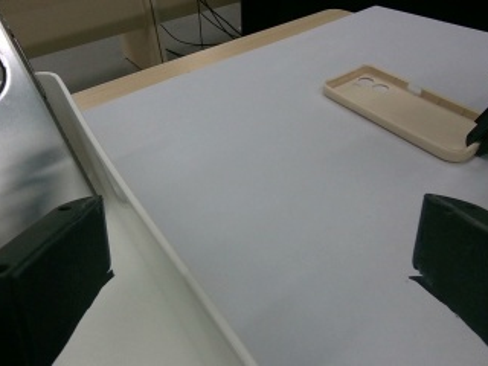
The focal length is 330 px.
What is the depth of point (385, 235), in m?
0.239
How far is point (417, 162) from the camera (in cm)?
29.5
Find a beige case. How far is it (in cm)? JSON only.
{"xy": [415, 113], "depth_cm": 34.8}
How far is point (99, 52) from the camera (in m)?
2.237
